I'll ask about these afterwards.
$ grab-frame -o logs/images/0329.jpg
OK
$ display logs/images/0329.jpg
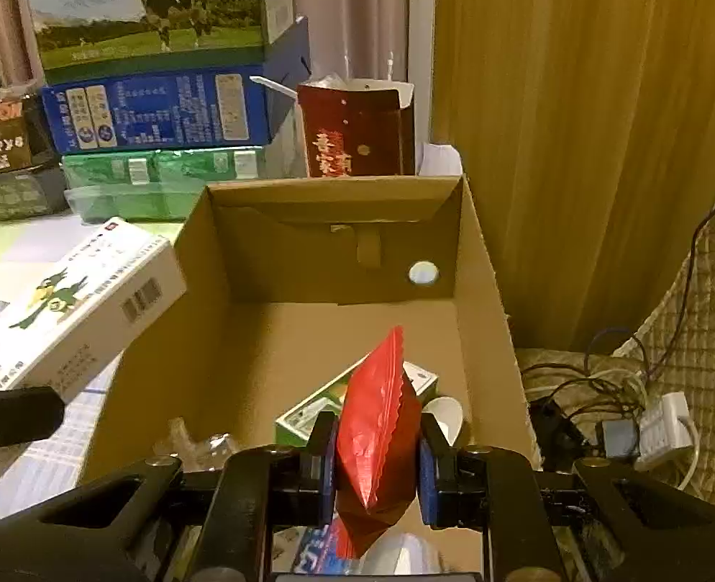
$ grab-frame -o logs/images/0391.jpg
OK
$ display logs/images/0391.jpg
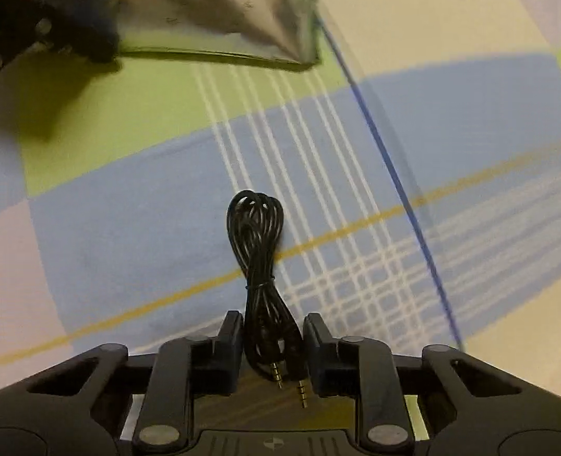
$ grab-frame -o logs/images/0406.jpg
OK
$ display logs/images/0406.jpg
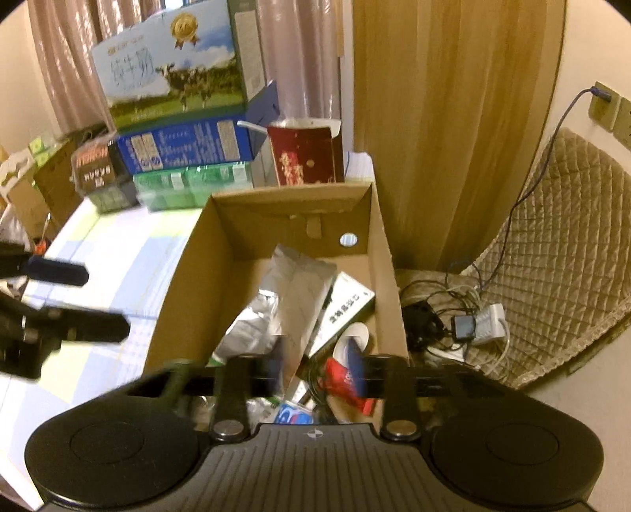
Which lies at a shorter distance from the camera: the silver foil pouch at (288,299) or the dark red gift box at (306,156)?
the silver foil pouch

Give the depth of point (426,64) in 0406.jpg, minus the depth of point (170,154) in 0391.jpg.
0.287m

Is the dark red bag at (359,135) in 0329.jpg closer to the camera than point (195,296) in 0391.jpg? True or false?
false

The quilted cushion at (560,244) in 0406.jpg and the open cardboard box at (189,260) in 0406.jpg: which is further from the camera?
the quilted cushion

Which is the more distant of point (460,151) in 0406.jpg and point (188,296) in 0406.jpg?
point (460,151) in 0406.jpg

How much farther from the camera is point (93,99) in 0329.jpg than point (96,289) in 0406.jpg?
0.080m

